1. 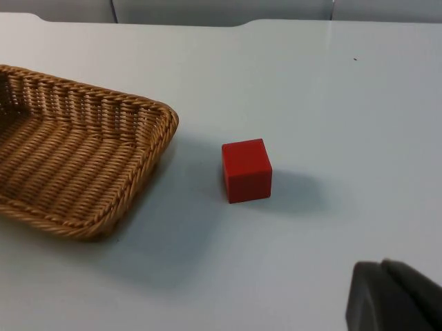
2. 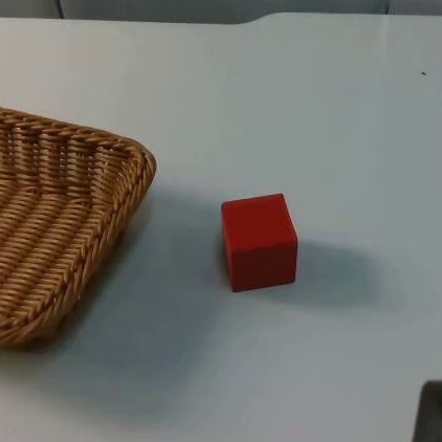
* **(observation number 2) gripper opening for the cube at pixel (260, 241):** 2.2 in
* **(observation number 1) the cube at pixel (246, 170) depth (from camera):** 18.1 in
